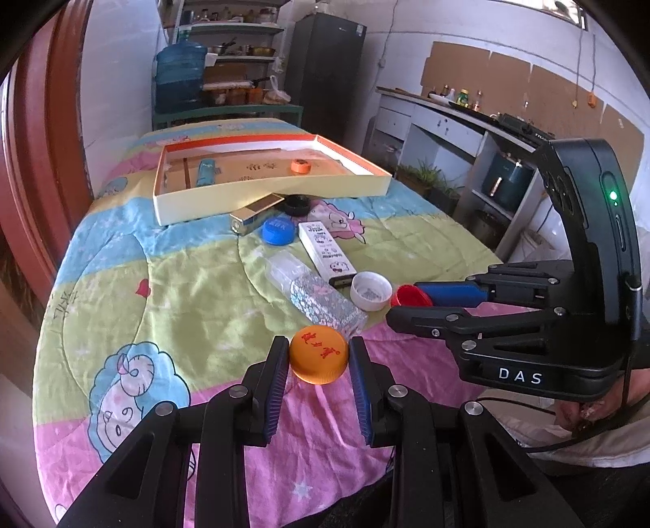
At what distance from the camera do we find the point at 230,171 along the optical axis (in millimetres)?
310

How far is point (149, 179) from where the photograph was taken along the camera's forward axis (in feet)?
0.924

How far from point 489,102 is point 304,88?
1.547m

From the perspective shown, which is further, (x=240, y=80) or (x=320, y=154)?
(x=240, y=80)

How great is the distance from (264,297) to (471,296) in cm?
14.3

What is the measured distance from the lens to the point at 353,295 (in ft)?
0.574

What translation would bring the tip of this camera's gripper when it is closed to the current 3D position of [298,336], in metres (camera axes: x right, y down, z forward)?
(-0.011, -0.006, -0.009)

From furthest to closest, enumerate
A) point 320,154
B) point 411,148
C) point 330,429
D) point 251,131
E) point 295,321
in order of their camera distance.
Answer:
point 411,148
point 251,131
point 320,154
point 295,321
point 330,429

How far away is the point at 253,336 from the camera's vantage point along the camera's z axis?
0.146 metres

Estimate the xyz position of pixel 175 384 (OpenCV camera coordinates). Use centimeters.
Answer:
(-8.0, 5.8, 11.3)

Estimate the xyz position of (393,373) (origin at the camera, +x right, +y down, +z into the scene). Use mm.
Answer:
(44, 57, 140)

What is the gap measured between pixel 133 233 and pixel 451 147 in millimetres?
1776

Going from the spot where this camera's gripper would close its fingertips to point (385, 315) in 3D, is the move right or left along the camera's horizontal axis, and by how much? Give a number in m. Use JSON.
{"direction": "right", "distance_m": 0.047}

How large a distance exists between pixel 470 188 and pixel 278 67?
1905 millimetres

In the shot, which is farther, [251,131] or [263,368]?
[251,131]

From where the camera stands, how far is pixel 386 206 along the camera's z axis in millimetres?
314

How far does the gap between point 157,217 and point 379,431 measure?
247 millimetres

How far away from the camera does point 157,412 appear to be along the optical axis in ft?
0.198

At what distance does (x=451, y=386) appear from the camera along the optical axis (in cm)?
13.5

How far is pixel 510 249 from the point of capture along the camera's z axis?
1.094 meters

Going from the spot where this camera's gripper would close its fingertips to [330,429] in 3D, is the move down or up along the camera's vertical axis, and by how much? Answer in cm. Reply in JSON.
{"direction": "down", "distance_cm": 4.2}

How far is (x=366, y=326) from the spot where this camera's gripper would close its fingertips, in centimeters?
4.7

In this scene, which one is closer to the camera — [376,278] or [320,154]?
[376,278]

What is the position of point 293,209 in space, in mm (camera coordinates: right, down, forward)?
(-28, -71, 250)

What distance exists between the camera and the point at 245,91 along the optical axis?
39.83 inches

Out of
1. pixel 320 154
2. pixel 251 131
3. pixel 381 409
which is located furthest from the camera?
pixel 251 131

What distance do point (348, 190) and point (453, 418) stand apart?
283mm
